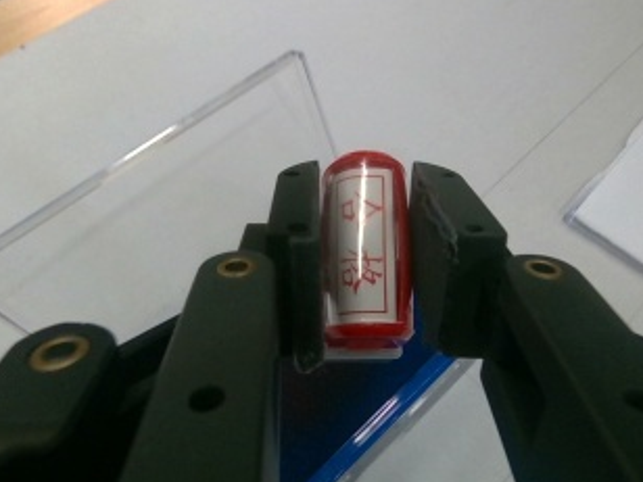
Operator: what depth is the spot at (234, 270) at
(in cm) No need to be exact. Use a full sentence.
Robot: Measured from the camera, the spot at (234, 270) is 8 cm away.
Operator: How far is the stamp at (366, 245) to the spot at (234, 270), in cm? No need to be exact. Use a full sentence.
Robot: As the crow flies, the stamp at (366, 245) to the spot at (234, 270) is 3 cm.
Operator: Please tell me the depth of the stamp at (366, 245) as seen from the camera. (in cm) No need to be exact. Use a full sentence.
Robot: The stamp at (366, 245) sits 10 cm from the camera.
